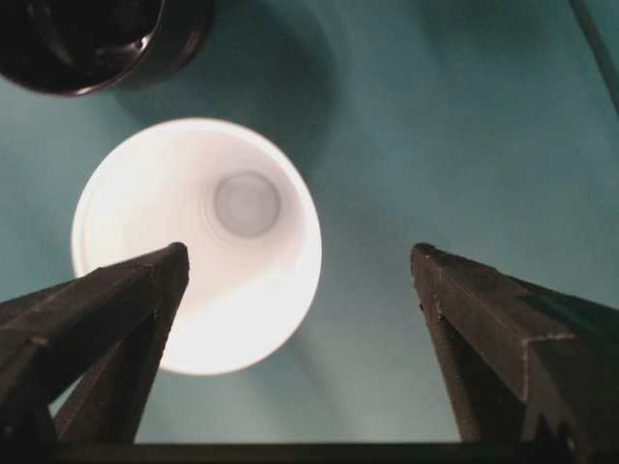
The distance from the camera to the spot at pixel [250, 190] comes out to 25 centimetres.
The distance between the lens and the spot at pixel [347, 374] is 27 centimetres.
Of the two, the spot at pixel [172, 30] and the spot at pixel [6, 147], the one nearest the camera is the spot at pixel [172, 30].
The estimated depth of the spot at pixel [349, 175] from the camera is 25 centimetres.
The distance from the camera to the spot at pixel [393, 126] is 24 centimetres.
